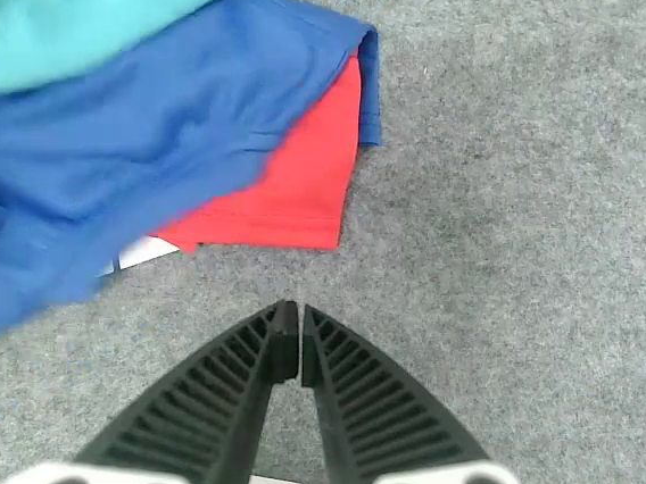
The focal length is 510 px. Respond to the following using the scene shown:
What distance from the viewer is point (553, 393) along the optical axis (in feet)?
0.849

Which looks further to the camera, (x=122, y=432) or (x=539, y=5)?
(x=539, y=5)

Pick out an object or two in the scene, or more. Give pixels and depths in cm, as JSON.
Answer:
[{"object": "red shirt", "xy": [298, 182], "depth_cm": 24.6}]

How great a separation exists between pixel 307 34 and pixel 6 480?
0.246 meters

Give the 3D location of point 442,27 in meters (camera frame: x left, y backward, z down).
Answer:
(-0.067, -0.283, -0.119)

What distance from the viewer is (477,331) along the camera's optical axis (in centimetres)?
26.1

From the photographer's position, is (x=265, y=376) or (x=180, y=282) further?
(x=180, y=282)

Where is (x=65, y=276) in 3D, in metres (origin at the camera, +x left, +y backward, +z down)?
(0.118, -0.240, 0.016)

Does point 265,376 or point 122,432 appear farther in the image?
point 265,376

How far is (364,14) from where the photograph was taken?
28.2cm

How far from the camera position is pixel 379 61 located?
275 mm

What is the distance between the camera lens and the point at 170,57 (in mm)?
236

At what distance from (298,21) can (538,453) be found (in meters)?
0.239

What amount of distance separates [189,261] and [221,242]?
2.0 centimetres

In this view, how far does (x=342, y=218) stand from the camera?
10.43 inches

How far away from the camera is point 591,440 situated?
256 mm

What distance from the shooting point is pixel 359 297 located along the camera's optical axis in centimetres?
25.9
